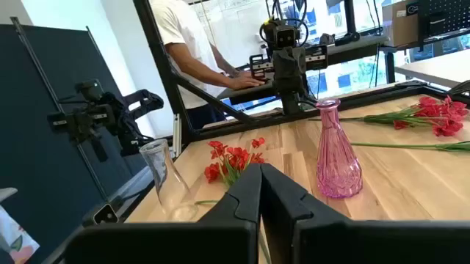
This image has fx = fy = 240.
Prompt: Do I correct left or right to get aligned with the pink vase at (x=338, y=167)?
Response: Right, judging by the image.

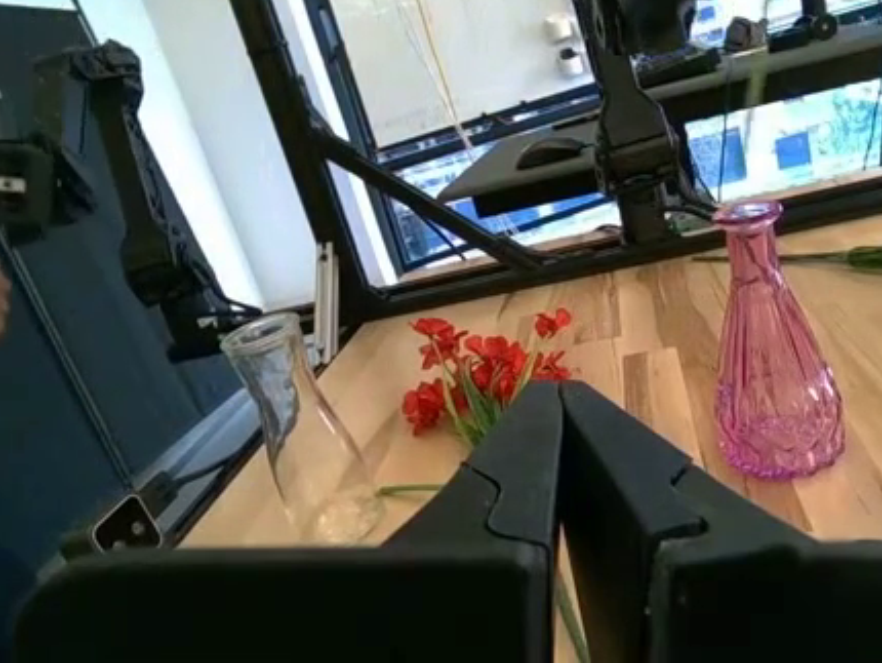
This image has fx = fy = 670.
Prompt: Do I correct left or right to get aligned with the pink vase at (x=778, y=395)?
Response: Right, judging by the image.

